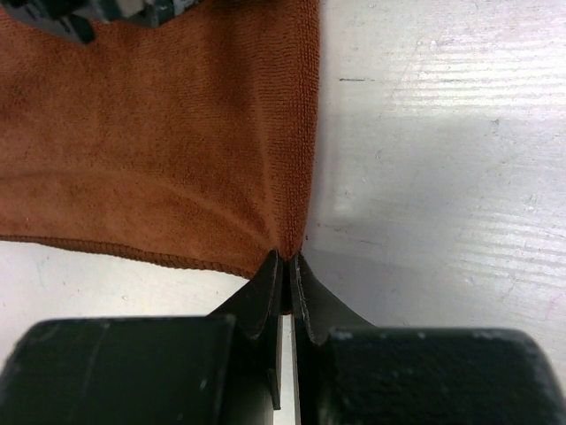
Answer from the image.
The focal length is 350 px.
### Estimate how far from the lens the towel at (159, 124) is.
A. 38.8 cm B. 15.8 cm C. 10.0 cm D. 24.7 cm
B

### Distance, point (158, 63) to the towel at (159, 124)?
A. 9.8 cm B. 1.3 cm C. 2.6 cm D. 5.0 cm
C

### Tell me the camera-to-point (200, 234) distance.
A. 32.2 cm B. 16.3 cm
B

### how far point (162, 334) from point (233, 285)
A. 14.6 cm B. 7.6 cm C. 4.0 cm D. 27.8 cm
A

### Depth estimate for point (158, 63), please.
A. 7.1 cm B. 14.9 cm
B

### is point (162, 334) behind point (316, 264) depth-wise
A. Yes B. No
B

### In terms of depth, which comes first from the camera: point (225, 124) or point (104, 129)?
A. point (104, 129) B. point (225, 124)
B

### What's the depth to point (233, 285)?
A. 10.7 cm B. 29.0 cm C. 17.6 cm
C

